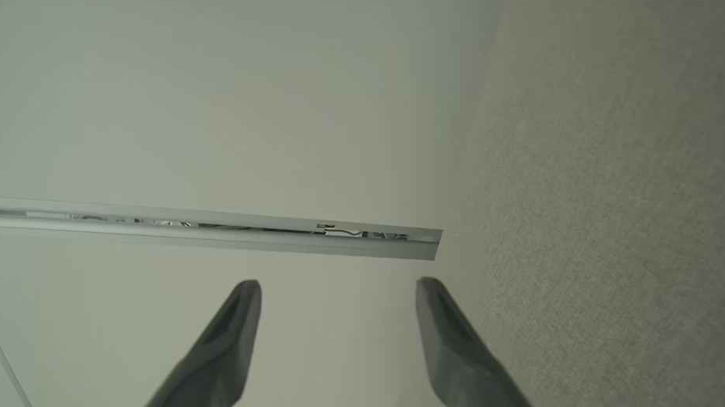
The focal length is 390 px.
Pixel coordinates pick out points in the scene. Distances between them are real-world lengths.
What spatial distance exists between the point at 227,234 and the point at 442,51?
495 millimetres

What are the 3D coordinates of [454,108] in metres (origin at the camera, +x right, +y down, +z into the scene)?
(0.152, -0.157, 0.689)

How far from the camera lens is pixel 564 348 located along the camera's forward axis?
202mm

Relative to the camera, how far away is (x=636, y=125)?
18.3 centimetres

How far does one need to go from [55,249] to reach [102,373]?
337 millimetres

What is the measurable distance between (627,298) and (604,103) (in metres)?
0.097

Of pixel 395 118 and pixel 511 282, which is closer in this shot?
pixel 511 282

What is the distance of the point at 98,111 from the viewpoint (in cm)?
62.6

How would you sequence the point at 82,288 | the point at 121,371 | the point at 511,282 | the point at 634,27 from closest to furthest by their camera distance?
the point at 634,27 < the point at 511,282 < the point at 82,288 < the point at 121,371

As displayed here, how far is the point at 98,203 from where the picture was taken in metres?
0.683

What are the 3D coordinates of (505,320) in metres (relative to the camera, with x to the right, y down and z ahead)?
(0.096, 0.079, 0.259)

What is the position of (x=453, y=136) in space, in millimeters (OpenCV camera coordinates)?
(155, -114, 707)

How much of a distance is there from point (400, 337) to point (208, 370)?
0.849 m

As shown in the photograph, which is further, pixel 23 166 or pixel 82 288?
pixel 82 288

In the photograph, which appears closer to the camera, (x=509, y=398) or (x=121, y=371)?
(x=509, y=398)

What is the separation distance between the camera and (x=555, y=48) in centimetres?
25.7

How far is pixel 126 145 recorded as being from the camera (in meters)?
0.651

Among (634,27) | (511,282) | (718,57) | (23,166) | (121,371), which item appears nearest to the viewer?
(718,57)

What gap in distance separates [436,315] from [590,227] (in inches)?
5.69

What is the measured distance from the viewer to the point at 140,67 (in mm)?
610

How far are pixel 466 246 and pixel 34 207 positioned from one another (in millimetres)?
771

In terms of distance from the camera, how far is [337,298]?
0.808m

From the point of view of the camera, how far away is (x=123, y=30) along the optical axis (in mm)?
589
